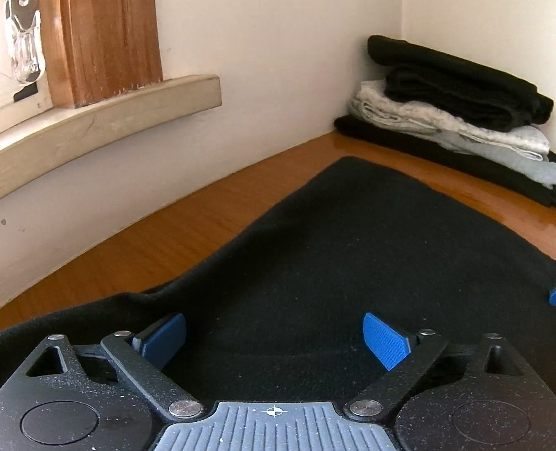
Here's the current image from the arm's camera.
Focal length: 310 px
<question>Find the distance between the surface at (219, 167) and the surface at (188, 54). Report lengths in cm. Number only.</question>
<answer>12.3</answer>
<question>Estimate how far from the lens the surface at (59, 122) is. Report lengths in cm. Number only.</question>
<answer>14.4</answer>
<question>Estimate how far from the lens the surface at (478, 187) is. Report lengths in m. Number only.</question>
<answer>0.317</answer>
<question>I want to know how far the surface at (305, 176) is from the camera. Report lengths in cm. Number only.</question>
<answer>32.3</answer>
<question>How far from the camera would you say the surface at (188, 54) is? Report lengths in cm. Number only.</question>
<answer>23.3</answer>
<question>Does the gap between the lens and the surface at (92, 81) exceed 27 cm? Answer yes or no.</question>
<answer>No</answer>
